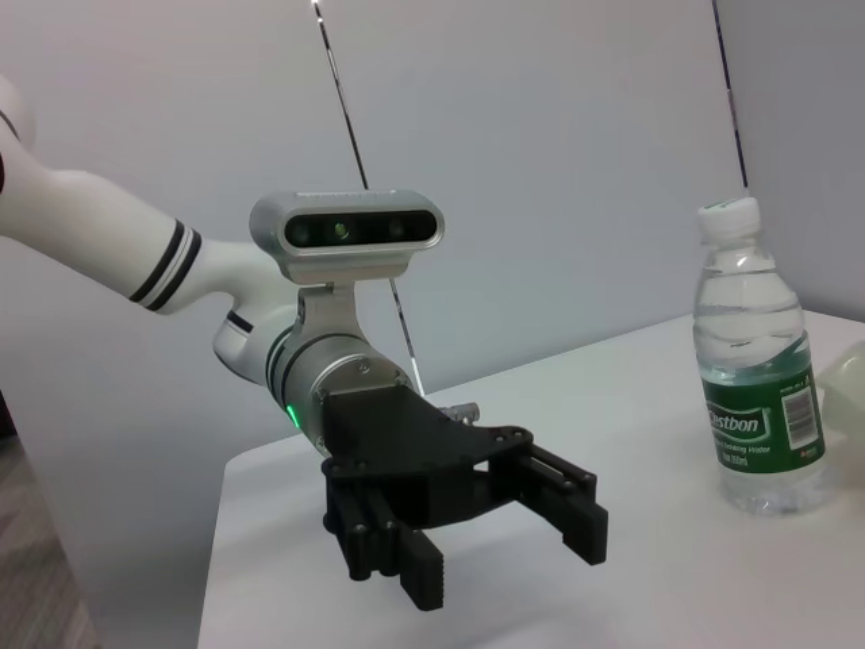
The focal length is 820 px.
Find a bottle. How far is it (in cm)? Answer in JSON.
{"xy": [749, 318], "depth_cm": 44.3}
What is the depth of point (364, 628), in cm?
46.5
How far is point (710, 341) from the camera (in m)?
0.46
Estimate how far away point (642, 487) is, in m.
0.55
